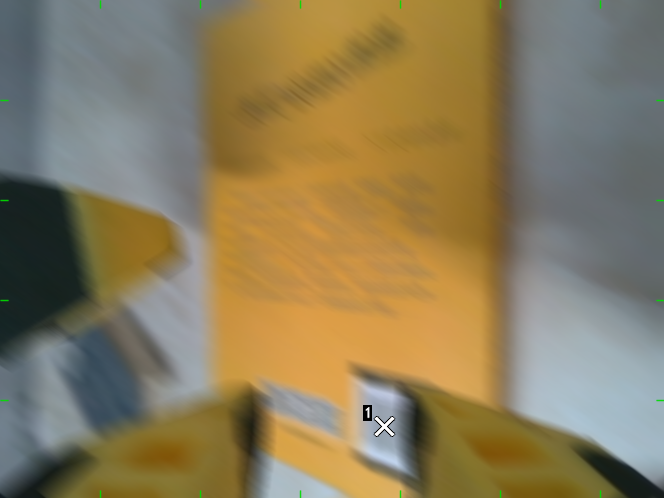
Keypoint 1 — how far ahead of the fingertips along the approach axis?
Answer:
Around 4.0 centimeters forward.
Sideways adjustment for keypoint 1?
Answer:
It's 1.9 centimeters to the right.
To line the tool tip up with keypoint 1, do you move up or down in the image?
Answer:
Down, toward keypoint 1.
